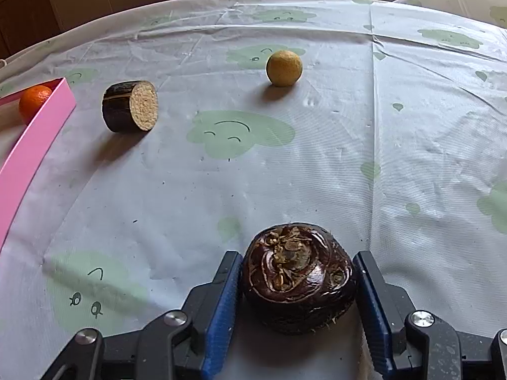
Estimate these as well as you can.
<question>The small yellow round fruit at (283, 68) or the dark round fruit at (300, 281): which is more compact in the real world?</question>
<answer>small yellow round fruit</answer>
<question>To reach the dark round fruit at (300, 281), which is stationary, would the small yellow round fruit at (283, 68) move closer to the camera or farther from the camera?</question>
<answer>closer</answer>
<question>Hey, in this wrist-cam shot, is the dark round fruit at (300, 281) down or up from the small yellow round fruit at (283, 68)?</question>
<answer>down</answer>
